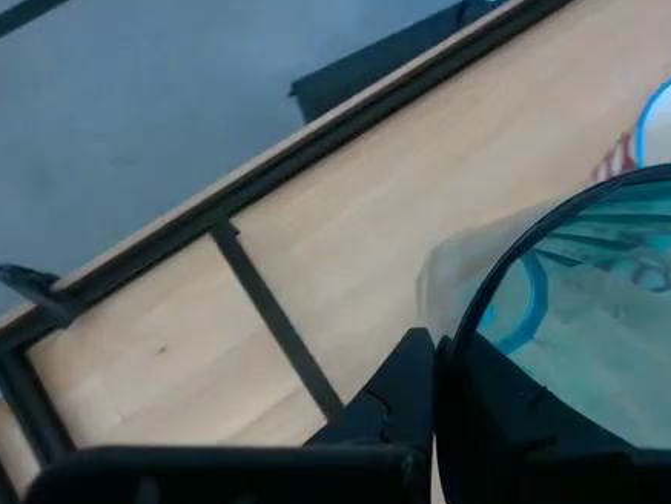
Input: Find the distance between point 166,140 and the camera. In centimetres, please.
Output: 145.6 cm
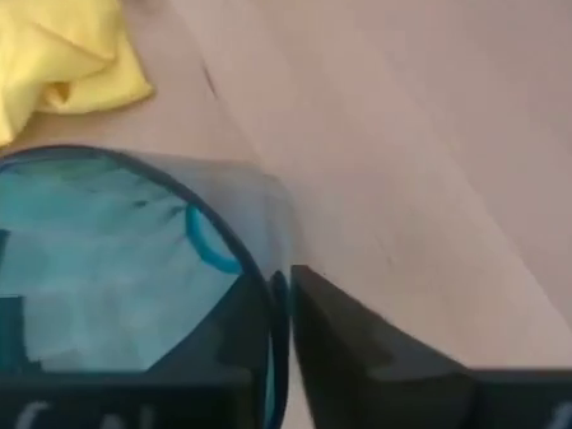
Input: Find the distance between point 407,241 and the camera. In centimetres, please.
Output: 23.9 cm
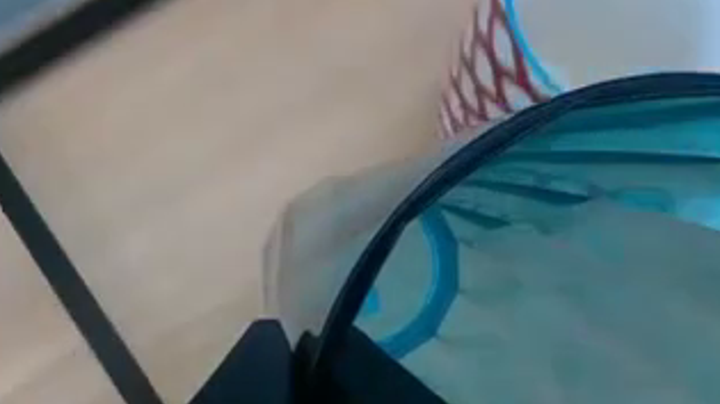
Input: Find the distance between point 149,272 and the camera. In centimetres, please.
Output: 29.8 cm
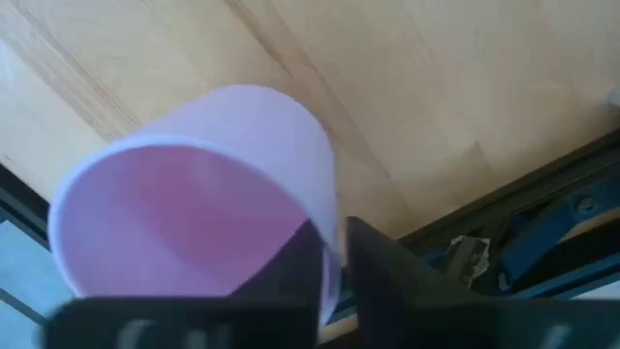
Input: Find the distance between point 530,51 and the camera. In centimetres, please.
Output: 13.2 cm
